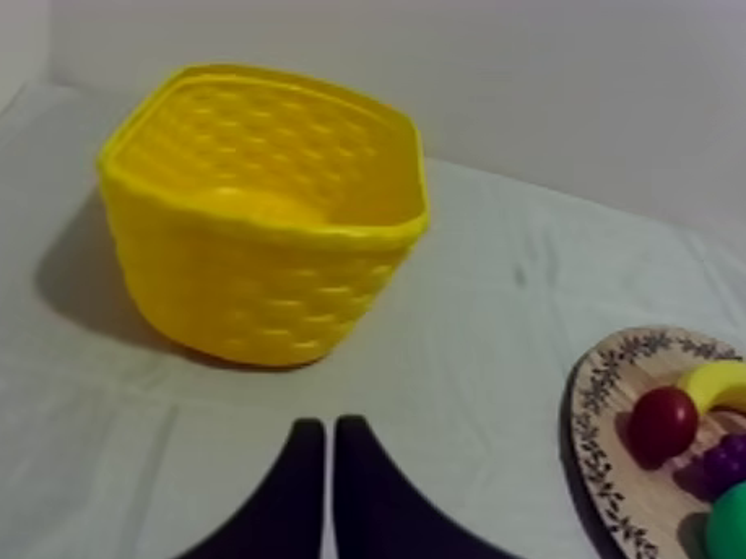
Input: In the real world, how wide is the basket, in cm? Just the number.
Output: 17.5
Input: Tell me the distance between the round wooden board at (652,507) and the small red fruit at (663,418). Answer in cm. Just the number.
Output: 6.0
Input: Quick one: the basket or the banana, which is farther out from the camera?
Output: basket
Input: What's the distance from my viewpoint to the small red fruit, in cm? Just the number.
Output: 36.4
